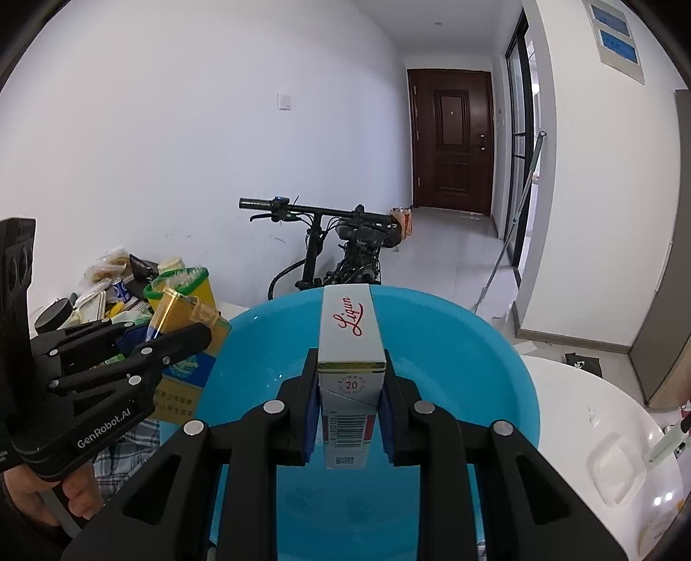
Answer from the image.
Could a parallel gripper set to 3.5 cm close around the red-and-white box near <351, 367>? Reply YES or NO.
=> YES
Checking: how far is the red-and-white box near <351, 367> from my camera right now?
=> 8.5 cm
